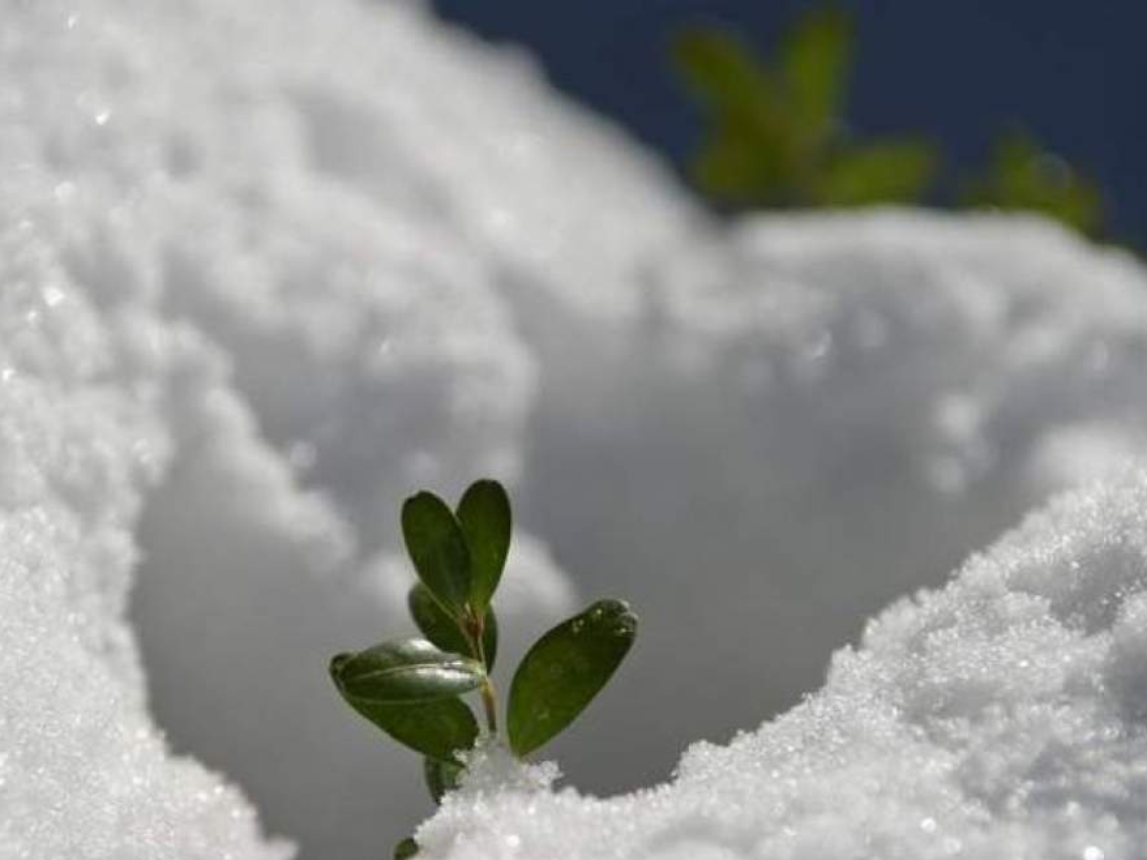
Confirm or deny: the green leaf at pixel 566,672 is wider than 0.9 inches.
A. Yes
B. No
B
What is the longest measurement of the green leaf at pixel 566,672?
1 inch
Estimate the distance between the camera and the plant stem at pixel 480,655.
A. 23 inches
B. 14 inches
B
